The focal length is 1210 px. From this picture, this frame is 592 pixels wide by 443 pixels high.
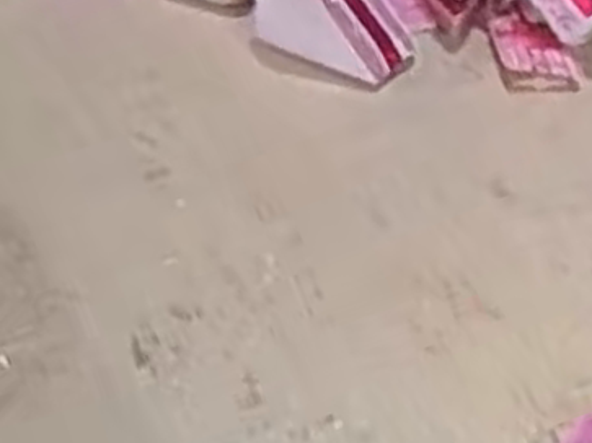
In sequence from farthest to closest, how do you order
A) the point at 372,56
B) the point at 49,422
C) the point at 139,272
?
the point at 372,56 → the point at 139,272 → the point at 49,422

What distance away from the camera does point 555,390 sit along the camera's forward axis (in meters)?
0.520

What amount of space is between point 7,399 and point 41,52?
28.2cm

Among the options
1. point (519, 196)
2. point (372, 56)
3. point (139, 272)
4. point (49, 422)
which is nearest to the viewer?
point (49, 422)

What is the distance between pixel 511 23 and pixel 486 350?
28.9 cm

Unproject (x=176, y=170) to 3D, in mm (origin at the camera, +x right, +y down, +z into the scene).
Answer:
(-63, -27, 635)

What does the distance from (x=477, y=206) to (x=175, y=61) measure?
209 mm

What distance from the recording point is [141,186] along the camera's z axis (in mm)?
620

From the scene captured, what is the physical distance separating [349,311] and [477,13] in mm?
277

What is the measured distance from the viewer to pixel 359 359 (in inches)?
20.93

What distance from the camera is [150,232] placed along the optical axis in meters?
0.594

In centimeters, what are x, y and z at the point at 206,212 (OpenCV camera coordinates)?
(-4.5, -0.5, 60.8)

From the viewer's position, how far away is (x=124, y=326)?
54.3 cm

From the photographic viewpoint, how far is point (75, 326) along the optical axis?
1.783ft

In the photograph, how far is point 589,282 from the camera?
1.916 feet

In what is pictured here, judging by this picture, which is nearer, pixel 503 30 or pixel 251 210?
pixel 251 210

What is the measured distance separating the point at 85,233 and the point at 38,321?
6.1cm

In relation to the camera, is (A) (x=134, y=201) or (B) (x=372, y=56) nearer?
(A) (x=134, y=201)

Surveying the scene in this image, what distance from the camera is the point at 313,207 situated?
0.619 m

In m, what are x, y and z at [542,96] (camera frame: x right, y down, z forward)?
(0.144, -0.073, 0.705)

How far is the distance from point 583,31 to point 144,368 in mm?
358

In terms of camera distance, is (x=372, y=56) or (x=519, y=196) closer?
(x=519, y=196)

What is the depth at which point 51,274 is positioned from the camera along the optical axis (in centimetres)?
56.6
